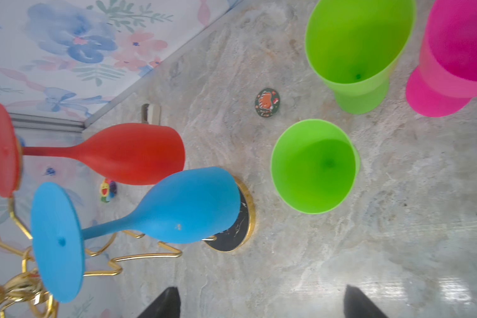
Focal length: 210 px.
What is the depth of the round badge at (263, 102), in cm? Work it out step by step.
True span ≈ 4.8 cm
Endpoints: (254, 101), (279, 104)
Span in pixels = √((279 - 254)² + (104 - 101)²) = 25 px
Depth = focal length · true span / span in pixels = 210 · 4.8 / 25 = 40.3 cm
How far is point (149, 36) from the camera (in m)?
0.453
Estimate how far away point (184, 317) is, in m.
0.544
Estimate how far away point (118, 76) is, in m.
0.552
